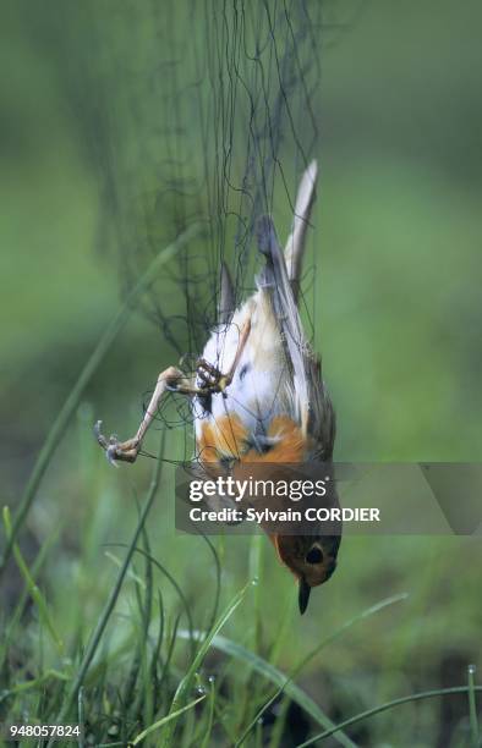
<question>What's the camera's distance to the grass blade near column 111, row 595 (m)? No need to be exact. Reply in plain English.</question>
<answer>The camera is separated from the grass blade near column 111, row 595 by 0.47 meters.</answer>
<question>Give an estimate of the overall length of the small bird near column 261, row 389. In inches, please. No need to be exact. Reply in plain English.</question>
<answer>Along its longest axis, the small bird near column 261, row 389 measures 5 inches.</answer>
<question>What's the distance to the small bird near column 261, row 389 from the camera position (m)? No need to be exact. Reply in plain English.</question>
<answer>Seen from the camera, the small bird near column 261, row 389 lies at a depth of 0.48 meters.</answer>
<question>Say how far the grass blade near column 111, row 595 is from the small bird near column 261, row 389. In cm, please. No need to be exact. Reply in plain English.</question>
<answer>The direct distance between the grass blade near column 111, row 595 and the small bird near column 261, row 389 works out to 8 centimeters.</answer>
